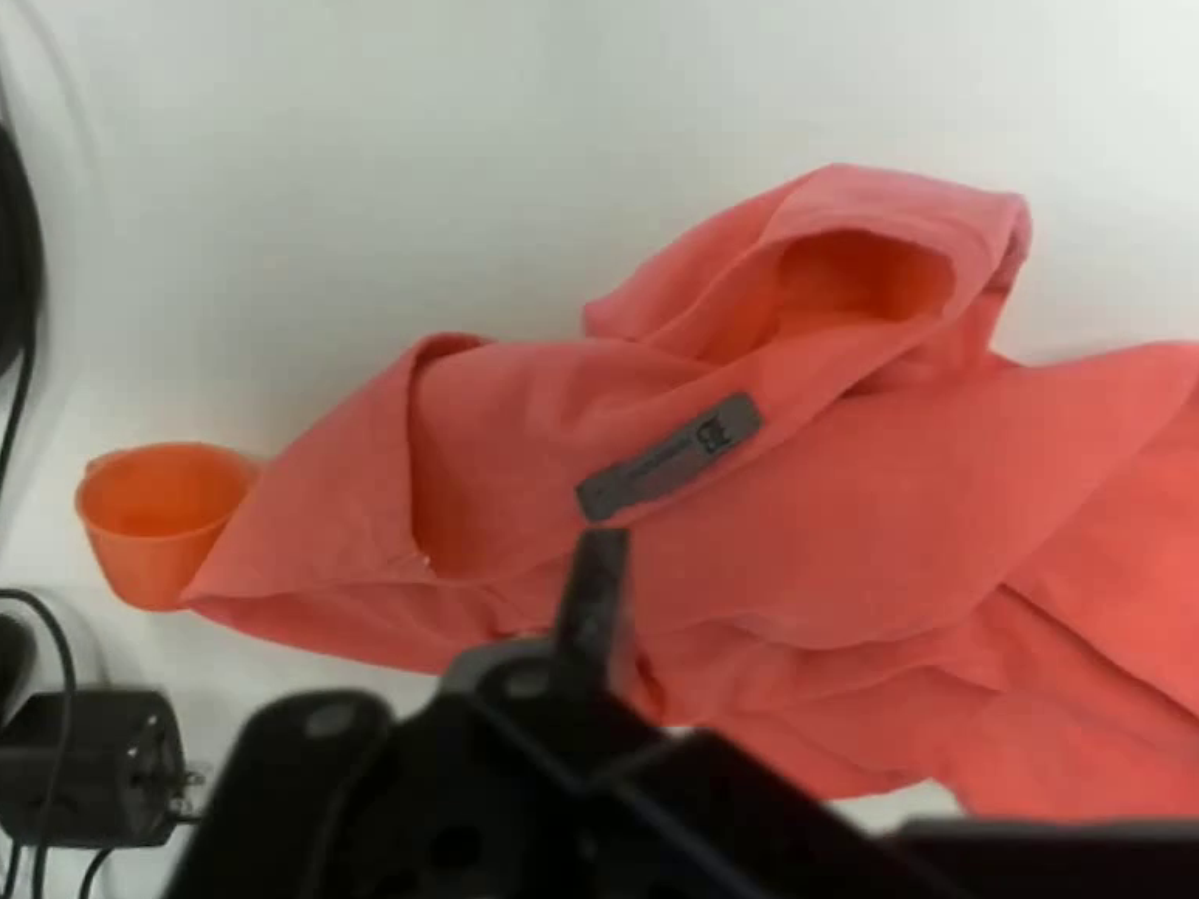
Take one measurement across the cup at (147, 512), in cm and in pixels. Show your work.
True size ≈ 5.8 cm
Endpoints: (108, 584), (187, 443)
Size in pixels = √((187 - 108)² + (584 - 443)²) = 162 px
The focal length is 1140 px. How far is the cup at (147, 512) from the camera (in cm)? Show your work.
Depth = focal length · true size / size in pixels = 1140 · 5.8 / 162 = 40.8 cm
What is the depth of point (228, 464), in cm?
43.3
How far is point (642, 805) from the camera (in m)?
0.090
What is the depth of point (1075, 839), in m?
0.095
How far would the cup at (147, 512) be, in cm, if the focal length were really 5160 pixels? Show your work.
Depth = focal length · true size / size in pixels = 5160 · 5.8 / 162 = 184.7 cm
